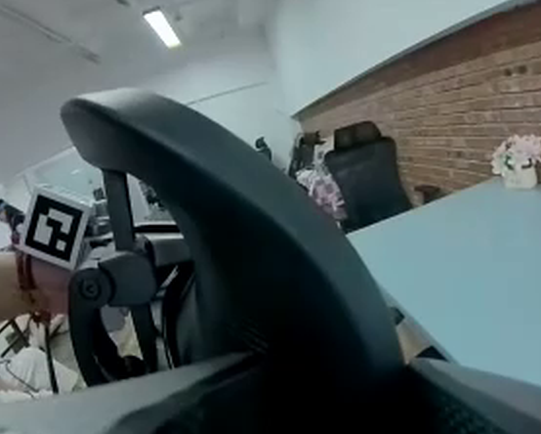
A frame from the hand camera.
what is distance of the small white flower pot located at (516, 163) to the camera 81.5 cm
Which is at less depth: pixel (403, 85) or pixel (430, 32)? pixel (430, 32)
Give me the difference in range between pixel (471, 143) and pixel (512, 237), the first being farther. 56.1 cm
